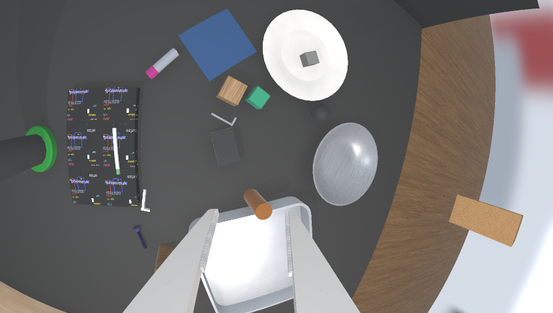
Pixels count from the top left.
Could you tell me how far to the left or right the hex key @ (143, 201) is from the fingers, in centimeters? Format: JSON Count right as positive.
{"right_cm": -23.3}
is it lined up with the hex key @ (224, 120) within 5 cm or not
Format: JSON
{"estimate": false}
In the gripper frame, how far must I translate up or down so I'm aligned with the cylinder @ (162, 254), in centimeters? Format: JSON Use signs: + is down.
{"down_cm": 25.0}
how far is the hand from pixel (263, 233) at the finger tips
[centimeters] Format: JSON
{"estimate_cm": 37.8}
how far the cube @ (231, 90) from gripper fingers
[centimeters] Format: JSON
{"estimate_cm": 29.0}
